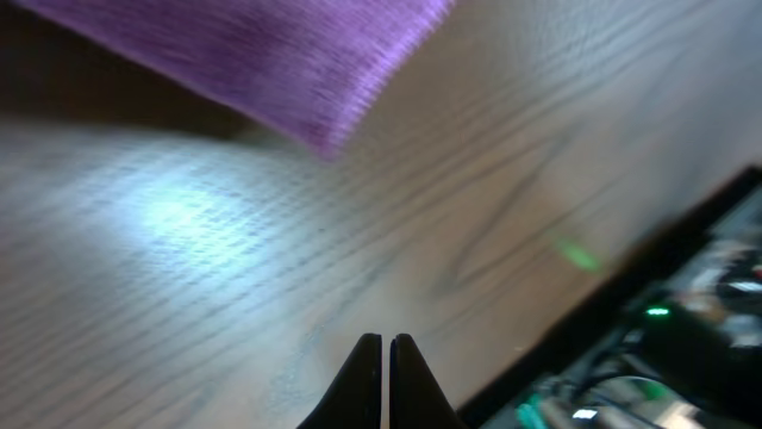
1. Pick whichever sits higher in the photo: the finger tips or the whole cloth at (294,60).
The whole cloth at (294,60) is higher in the photo.
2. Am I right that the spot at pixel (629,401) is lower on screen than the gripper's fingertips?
Yes.
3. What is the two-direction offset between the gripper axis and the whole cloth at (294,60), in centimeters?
Needs 2.1 cm to the left and 6.5 cm up to point at the whole cloth at (294,60).
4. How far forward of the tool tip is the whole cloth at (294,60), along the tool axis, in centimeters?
3.1 cm more.
